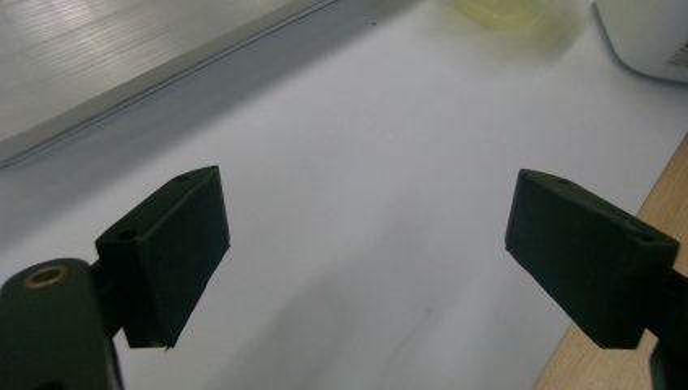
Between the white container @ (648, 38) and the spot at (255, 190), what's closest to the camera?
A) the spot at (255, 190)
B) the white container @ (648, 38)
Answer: A
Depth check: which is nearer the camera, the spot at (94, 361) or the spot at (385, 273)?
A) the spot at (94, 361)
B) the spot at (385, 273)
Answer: A
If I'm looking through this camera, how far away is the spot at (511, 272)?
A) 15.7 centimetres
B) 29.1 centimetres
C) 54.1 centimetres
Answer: A
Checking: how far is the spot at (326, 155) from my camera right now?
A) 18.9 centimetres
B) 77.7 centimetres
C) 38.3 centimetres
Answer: A
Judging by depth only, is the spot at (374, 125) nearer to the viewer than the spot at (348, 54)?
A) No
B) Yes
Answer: B
